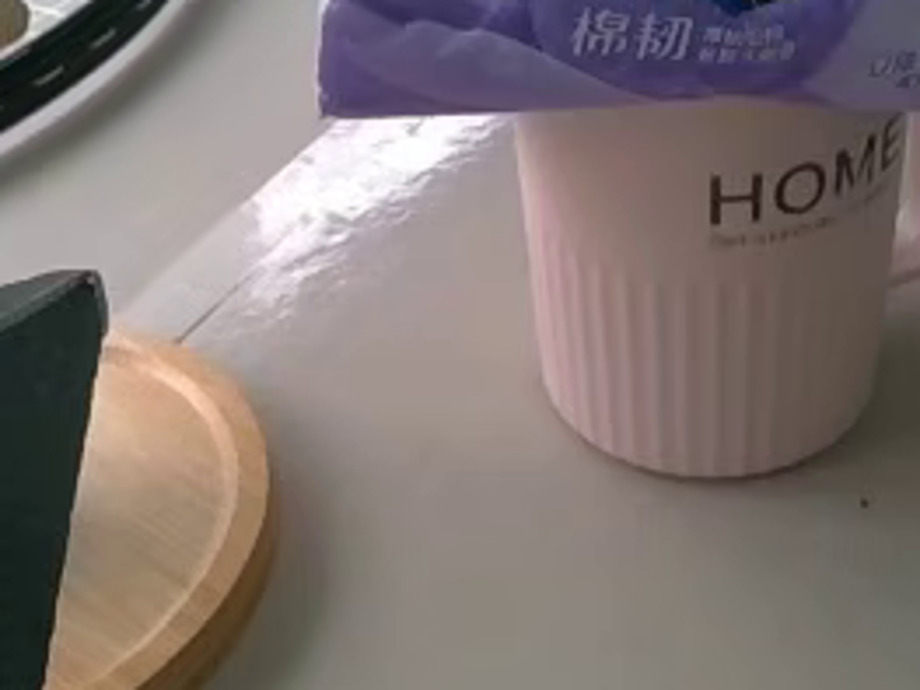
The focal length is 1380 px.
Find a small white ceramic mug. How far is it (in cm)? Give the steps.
Position in the image: (739, 306)
Opposite edges: (533, 290), (890, 290)
Size in the image = 890 - 533 = 357 px
Real size ≈ 6.9 cm
Distance from the camera = focal length · real size / size in the image = 1380 · 6.9 / 357 = 26.7 cm
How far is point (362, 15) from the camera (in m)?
0.213
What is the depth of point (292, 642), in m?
0.257
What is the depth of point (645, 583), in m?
0.255
